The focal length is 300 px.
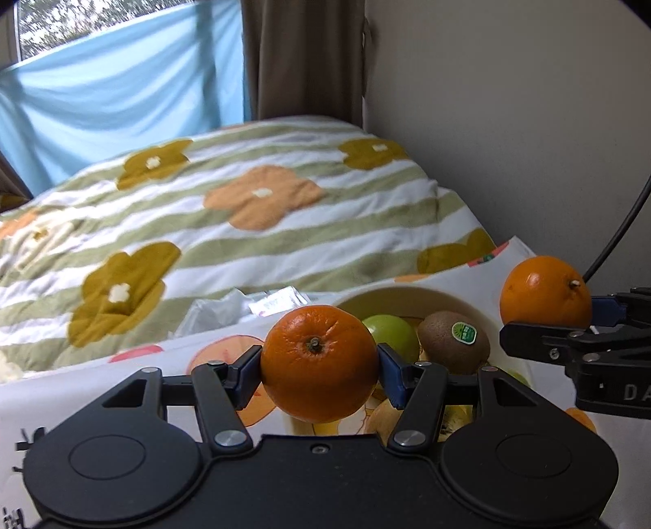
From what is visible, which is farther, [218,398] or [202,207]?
[202,207]

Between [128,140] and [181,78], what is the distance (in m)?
0.369

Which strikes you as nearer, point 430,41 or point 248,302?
point 248,302

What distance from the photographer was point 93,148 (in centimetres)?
101.1

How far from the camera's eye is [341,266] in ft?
1.880

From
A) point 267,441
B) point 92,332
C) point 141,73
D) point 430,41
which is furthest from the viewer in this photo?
point 141,73

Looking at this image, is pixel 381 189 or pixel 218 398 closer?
pixel 218 398

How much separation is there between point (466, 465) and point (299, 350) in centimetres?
8.1

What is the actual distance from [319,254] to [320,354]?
48.9cm

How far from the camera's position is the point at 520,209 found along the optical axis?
2.357 feet

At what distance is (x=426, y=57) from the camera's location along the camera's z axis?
0.784 m

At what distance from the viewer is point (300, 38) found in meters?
0.947

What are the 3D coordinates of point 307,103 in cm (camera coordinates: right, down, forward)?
(-5.7, -81.0, 120.6)

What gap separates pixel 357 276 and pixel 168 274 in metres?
0.364

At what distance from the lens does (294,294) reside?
46.9cm

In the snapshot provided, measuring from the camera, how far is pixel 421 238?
629mm

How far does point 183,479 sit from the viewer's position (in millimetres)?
45

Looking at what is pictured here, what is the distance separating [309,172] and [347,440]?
0.822 meters

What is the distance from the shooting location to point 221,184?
76.2 centimetres

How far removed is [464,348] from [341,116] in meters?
1.353

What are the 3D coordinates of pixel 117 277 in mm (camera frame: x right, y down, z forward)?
(-434, -11, 545)

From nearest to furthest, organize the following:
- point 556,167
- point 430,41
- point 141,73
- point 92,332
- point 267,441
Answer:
point 267,441
point 92,332
point 556,167
point 430,41
point 141,73

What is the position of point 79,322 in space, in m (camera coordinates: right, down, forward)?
(-0.501, 0.084, 0.481)
